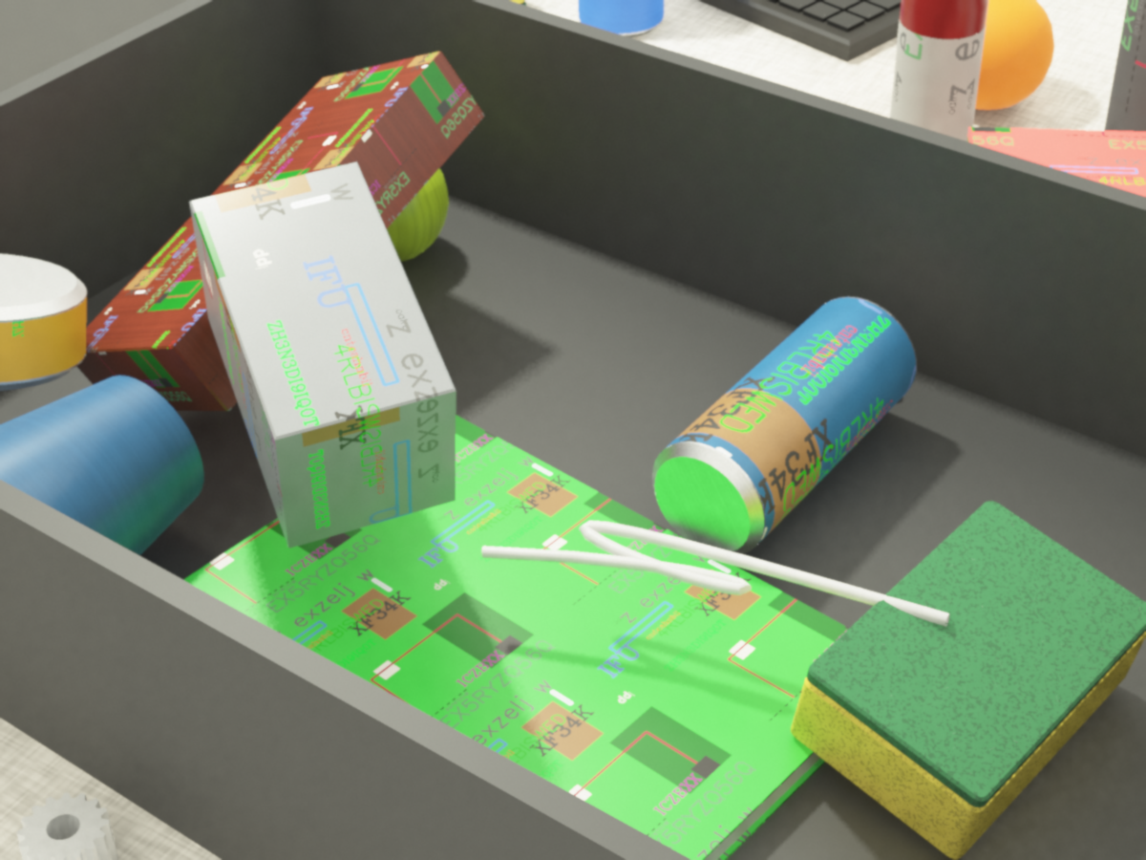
Which of the surface at (681, 366) or the book at (557, 646) is the shorter distance from the camera?
=> The nearer one is the book at (557, 646).
whether the can at (784, 425) is farther from the viewer than the surface at (583, 147)
=> no
What is the depth value of the box at (327, 353)? Round it.
=> Depth: 26 inches.
Compute the depth of the surface at (784, 348) in camera coordinates. Round it.
=> 31 inches, roughly.
Determine whether the surface at (200, 136) is positioned farther from the camera than the surface at (888, 185).
=> yes
In this picture, how far from the camera is the surface at (1076, 423)? Round it.
=> Looks like 33 inches.
Depth to the surface at (139, 268), please. Round it.
=> That's 37 inches.
